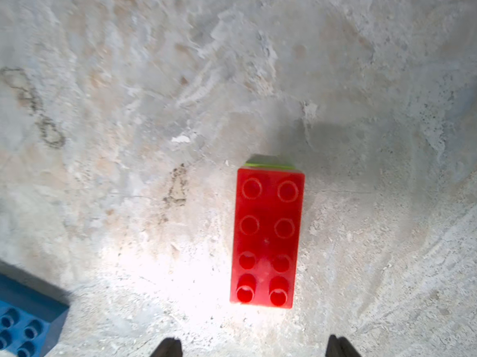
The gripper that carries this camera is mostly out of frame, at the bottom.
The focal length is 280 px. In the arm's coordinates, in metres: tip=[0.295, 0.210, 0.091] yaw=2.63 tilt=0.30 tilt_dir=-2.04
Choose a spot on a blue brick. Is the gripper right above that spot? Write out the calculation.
Blue brick: pixel (3, 312)
Spot straight below the gripper: (249, 291)
Gap right in the image ≈ -0.157 m
Gap up in the image ≈ -0.031 m
Image right, in the arm's axes = (cos(yaw), sin(yaw)) = (cos(2.63), sin(2.63)) = (-0.872, 0.490)
Image up, in the arm's axes = (-sin(yaw), cos(yaw)) = (-0.490, -0.872)
Move = gap right × image right + gap up × image up = -0.157 × (-0.872, 0.490) + (-0.031) × (-0.490, -0.872) = (0.152, -0.050) m
Target = tip + move = (0.295, 0.210) + (0.152, -0.050) = (0.447, 0.160) m
Distance to move = √(0.152² + (-0.050)²) = 0.160 m
Lined up (within 0.02 m)? 0.160 ≥ 0.02, so no
